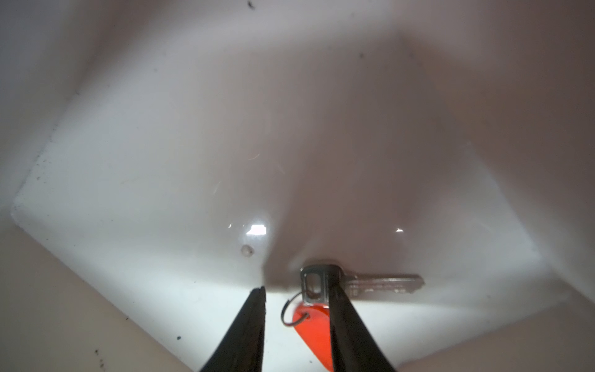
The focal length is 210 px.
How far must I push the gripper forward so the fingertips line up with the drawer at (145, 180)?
20 mm.
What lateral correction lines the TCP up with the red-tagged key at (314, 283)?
9 mm to the right.
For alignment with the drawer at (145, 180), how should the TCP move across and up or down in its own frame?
66 mm to the left / 47 mm up.
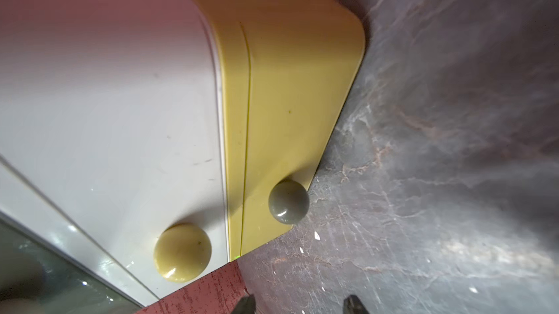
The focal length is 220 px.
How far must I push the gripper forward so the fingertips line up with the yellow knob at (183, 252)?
22 mm.
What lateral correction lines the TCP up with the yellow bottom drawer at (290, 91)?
3 mm to the left.
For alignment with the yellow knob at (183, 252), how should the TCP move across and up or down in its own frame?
57 mm to the left / 9 mm up.
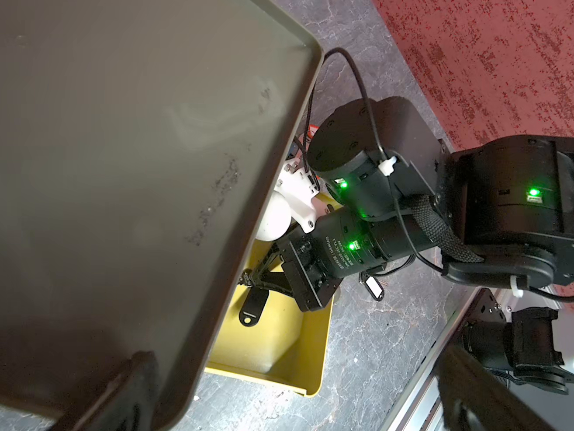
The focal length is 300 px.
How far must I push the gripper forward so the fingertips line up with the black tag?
176 mm.
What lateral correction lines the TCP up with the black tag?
48 mm to the left.
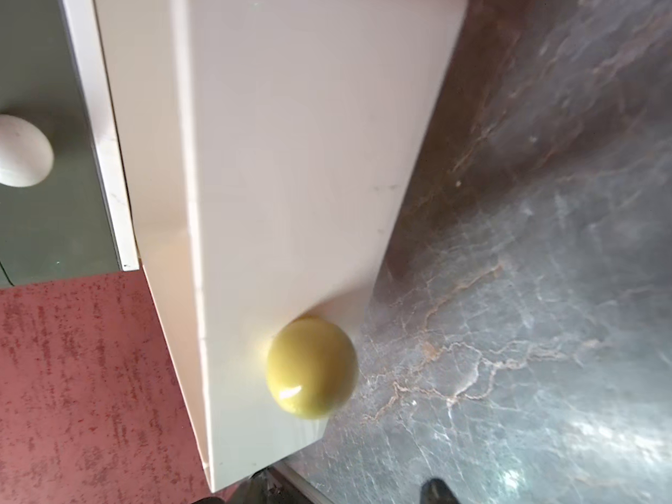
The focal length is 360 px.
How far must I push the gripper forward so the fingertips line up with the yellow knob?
20 mm.
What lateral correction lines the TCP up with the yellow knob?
8 mm to the left.
